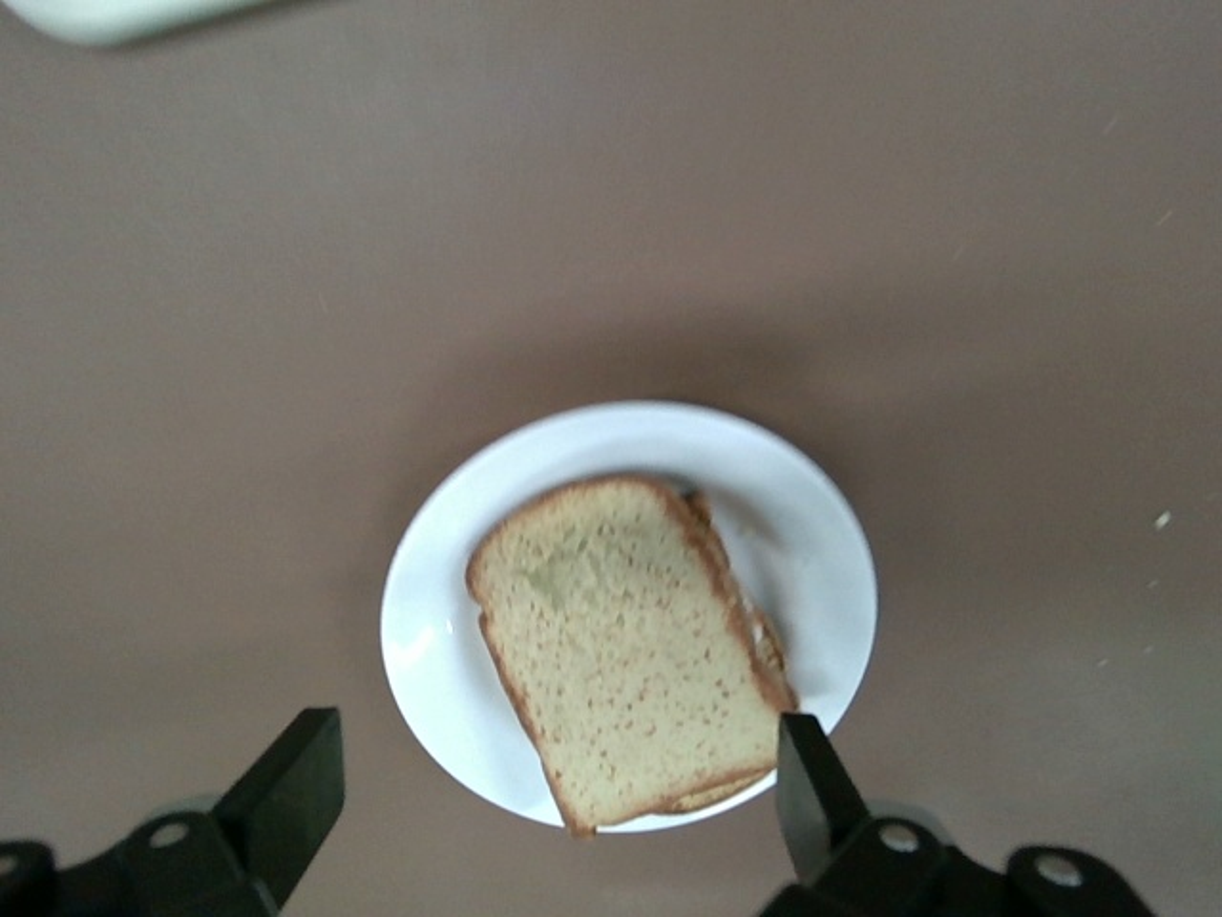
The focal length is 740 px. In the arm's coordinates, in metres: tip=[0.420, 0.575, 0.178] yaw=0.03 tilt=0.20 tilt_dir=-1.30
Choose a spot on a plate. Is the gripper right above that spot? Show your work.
Plate: at (445, 574)
Spot straight below the gripper: (566, 496)
Gap right in the picture ≈ -0.054 m
Gap up in the picture ≈ -0.040 m
Picture right, in the arm's axes = (cos(yaw), sin(yaw)) = (cos(0.03), sin(0.03)) = (1.000, 0.030)
Picture up, in the arm's axes = (-sin(yaw), cos(yaw)) = (-0.030, 1.000)
Move = gap right * picture right + gap up * picture up = -0.054 * (1.000, 0.030) + (-0.040) * (-0.030, 1.000) = (-0.053, -0.042) m
Goal = tip + move = (0.420, 0.575) + (-0.053, -0.042) = (0.367, 0.533) m
Length of the move = sqrt((-0.053)^2 + (-0.042)^2) = 0.068 m
Lined up (within 0.02 m)? 0.068 >= 0.02, so no
